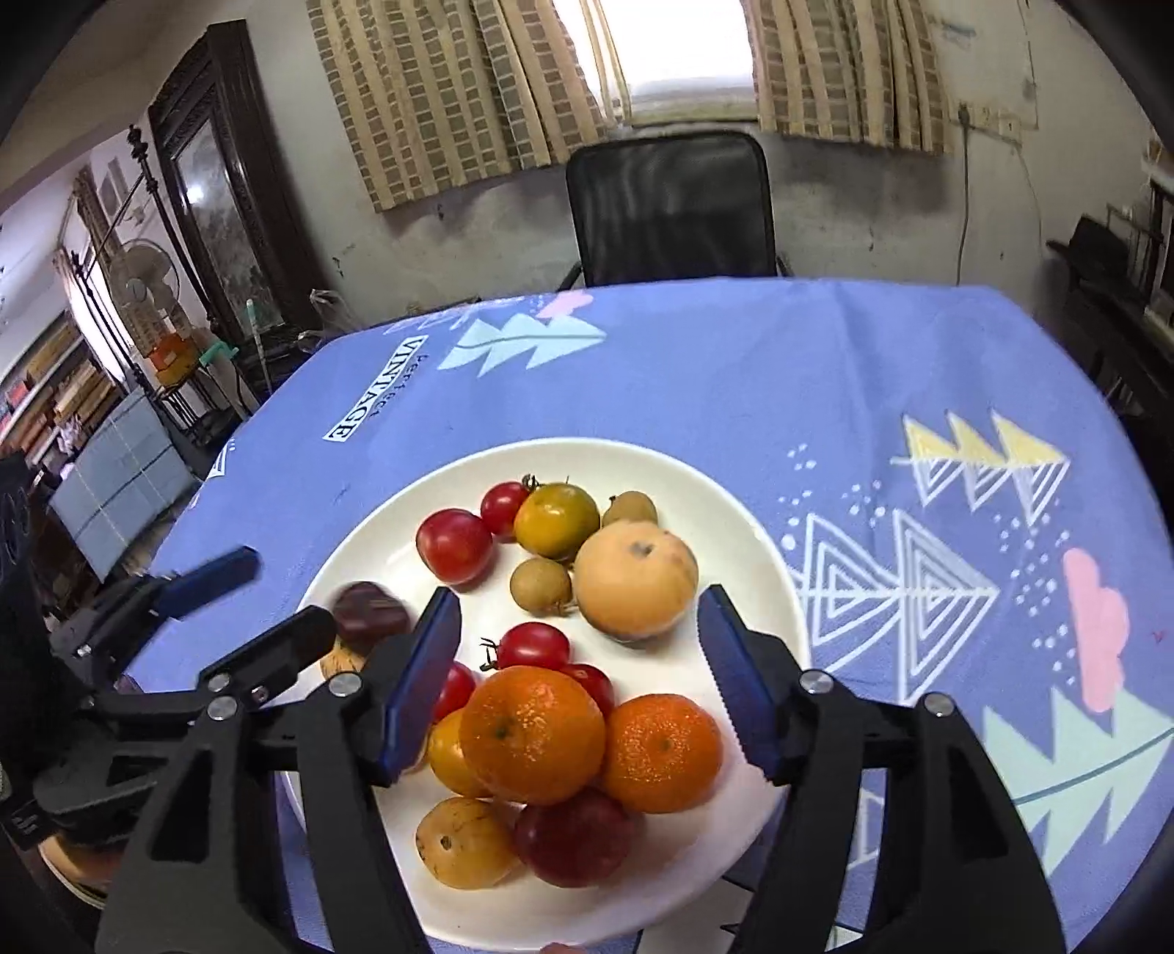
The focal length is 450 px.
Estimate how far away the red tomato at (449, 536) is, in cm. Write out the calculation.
Real size ≈ 4.0 cm
Opposite edges: (432, 513), (478, 575)
Apparent size = √((478 − 432)² + (575 − 513)²) = 77 px
Depth = focal length × real size ÷ apparent size = 450 × 4.0 ÷ 77 = 23.4 cm
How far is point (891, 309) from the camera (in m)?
0.305
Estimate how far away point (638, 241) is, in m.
0.867
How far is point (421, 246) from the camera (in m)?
1.217
